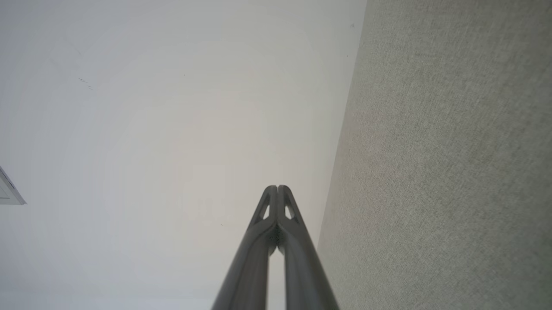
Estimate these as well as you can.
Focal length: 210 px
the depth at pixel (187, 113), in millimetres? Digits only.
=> 558
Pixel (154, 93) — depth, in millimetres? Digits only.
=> 530
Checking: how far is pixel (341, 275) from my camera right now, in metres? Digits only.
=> 0.357
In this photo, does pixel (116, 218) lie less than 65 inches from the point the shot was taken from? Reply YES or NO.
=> YES
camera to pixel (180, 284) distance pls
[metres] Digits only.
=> 0.815
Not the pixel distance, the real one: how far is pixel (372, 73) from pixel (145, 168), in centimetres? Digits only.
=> 61.8
